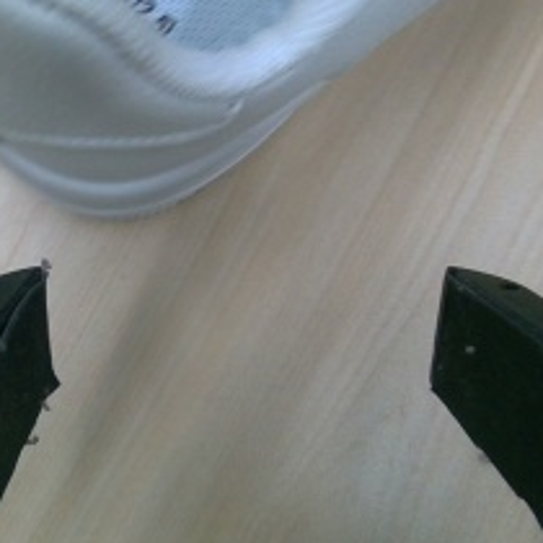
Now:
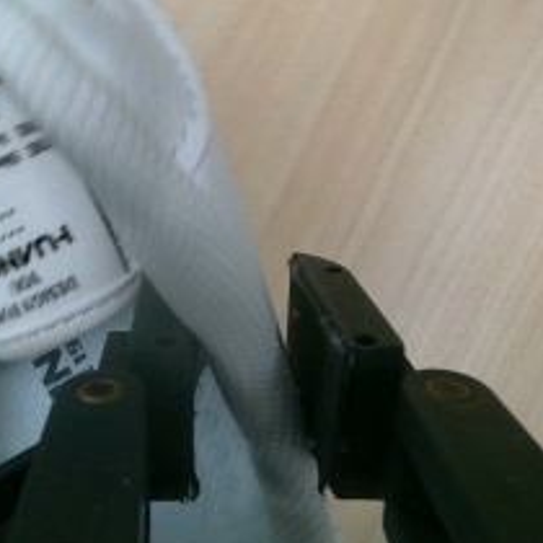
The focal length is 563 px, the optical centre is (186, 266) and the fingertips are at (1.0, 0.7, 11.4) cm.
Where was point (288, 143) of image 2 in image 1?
[404, 115]
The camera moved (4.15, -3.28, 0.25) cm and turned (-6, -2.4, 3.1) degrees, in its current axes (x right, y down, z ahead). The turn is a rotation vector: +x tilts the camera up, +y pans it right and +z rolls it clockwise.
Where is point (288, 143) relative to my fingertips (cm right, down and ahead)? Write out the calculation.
In image 1: (404, 115)
Lens distortion: small
Without the rotation = (404, 115) rotated by (6, 2.4, -3.1) degrees = (429, 33)
Shift in x = 429 - 288 = 141 px
Pixels from centre = 429 - 186 = 243 px
Depth = (focal length * move right - pixels from centre * move ahead) / shift = (563 * 4.15 - 243 * 0.25) / 141 = (2336.45 - 60.75) / 141 = 2275.7 / 141 = 16.1 cm
Right of the camera = (x - centre x) * depth / focal length = (288 - 186) * 16.1 / 563 = 2.9 cm
Down from the camera = (y - centre y) * depth / focal length = (143 - 266) * 16.1 / 563 = -3.5 cm
Offset = (right, down, depth) - fingertips = (2.9, -3.5, 16.1) - (1.0, 0.7, 11.4) = (1.9, -4.2, 4.7) cm
Is that point where the fingertips would close? no
